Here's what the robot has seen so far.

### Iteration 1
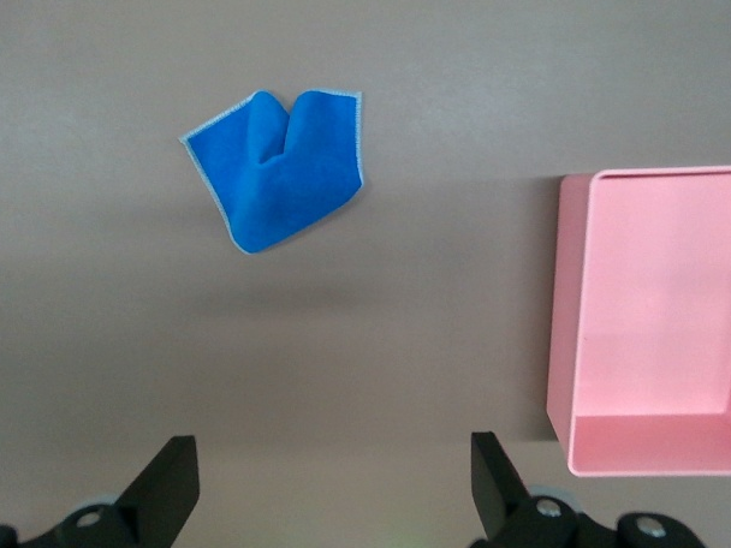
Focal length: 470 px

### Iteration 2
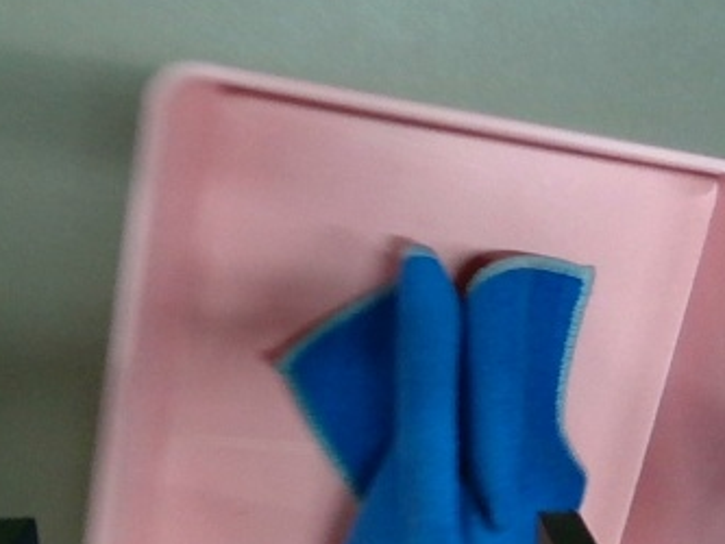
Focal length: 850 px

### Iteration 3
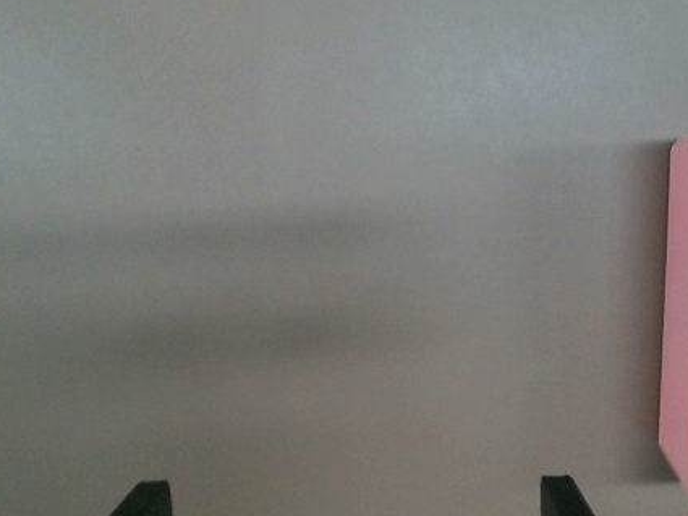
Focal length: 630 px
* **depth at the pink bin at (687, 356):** 506 mm
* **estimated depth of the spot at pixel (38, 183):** 596 mm
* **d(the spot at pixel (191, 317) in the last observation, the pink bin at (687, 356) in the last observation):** 446 mm
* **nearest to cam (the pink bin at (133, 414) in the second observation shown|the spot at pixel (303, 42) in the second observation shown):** The pink bin at (133, 414) in the second observation shown
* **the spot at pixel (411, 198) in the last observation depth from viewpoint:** 564 mm
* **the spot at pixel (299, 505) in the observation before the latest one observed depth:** 402 mm
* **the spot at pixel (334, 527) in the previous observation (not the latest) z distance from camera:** 407 mm
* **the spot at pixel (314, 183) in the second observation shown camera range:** 360 mm
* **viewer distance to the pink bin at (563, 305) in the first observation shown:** 511 mm
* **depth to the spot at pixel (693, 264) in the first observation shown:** 532 mm
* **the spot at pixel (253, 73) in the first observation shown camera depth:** 500 mm
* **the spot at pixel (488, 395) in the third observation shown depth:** 593 mm
